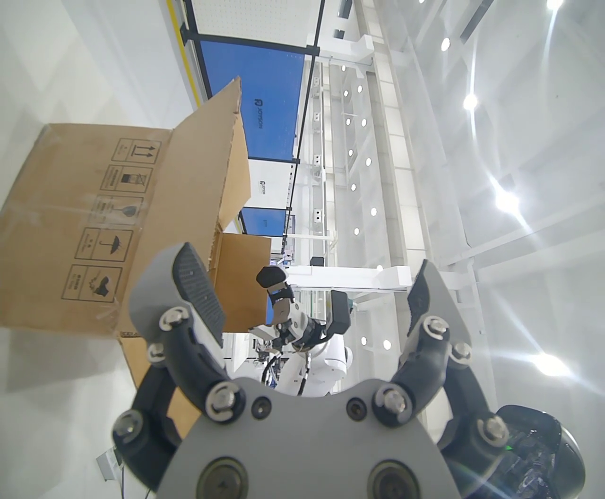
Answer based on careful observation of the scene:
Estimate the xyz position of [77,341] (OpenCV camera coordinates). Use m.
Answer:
(-0.351, 0.139, 0.318)

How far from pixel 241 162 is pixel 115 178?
0.758 ft

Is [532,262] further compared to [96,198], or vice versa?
[532,262]

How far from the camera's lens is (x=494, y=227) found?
3.77 meters

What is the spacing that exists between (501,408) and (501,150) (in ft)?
15.12

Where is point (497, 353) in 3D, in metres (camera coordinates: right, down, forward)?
(3.264, 1.804, 3.716)

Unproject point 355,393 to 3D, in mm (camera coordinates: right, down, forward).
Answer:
(12, 39, 60)

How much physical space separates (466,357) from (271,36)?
251.6 cm

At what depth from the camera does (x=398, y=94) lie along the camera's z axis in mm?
5740

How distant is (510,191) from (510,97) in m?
1.53

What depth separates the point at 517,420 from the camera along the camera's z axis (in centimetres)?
41.7

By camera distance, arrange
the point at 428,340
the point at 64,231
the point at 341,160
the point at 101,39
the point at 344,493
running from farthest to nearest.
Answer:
the point at 341,160
the point at 101,39
the point at 64,231
the point at 428,340
the point at 344,493

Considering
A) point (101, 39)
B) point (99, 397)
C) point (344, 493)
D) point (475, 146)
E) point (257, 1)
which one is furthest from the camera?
point (475, 146)

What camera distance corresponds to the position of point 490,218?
12.526ft

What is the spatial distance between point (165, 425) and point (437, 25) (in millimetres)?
7162

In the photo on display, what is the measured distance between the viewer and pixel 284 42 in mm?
1825

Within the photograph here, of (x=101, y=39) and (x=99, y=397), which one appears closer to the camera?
(x=99, y=397)

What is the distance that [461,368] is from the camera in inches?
2.93

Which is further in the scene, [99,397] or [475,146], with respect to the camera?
[475,146]

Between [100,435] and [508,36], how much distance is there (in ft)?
19.48

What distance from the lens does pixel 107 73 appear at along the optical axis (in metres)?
1.05

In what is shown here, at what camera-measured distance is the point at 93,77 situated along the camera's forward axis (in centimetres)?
30.7

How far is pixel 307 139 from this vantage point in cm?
736.1
